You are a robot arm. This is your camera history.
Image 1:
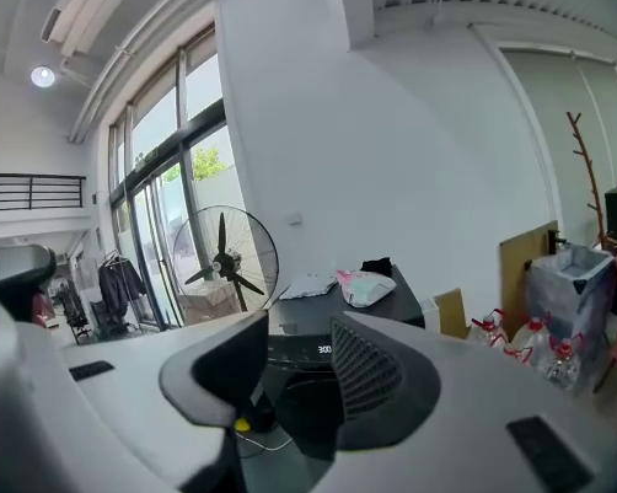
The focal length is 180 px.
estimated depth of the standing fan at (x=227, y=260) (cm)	141
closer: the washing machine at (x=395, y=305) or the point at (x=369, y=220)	washing machine at (x=395, y=305)
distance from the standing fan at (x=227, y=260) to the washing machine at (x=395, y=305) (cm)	123
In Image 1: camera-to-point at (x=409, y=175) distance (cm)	128
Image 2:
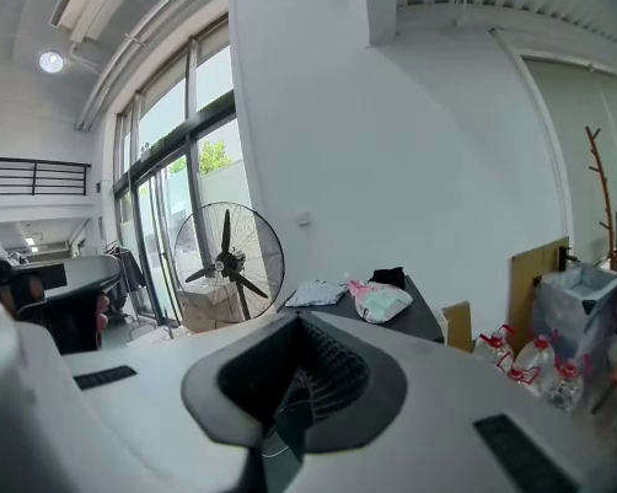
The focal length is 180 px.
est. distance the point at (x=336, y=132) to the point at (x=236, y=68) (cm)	145
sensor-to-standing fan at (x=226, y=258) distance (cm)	133
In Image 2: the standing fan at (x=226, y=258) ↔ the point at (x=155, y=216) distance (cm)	263
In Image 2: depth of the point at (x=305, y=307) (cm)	96
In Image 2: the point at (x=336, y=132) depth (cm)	130
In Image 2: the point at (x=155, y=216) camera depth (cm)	272
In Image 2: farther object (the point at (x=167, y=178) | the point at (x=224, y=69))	point at (x=167, y=178)
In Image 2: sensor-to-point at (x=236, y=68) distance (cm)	141
